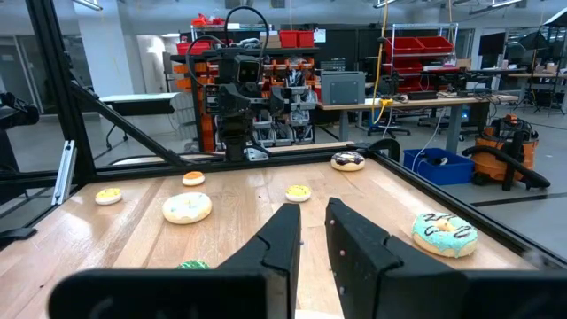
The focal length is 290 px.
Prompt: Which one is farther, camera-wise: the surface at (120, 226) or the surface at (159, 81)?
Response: The surface at (159, 81)

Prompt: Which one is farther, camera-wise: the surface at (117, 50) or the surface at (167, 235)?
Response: The surface at (117, 50)

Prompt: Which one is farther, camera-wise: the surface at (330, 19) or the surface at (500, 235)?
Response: The surface at (330, 19)

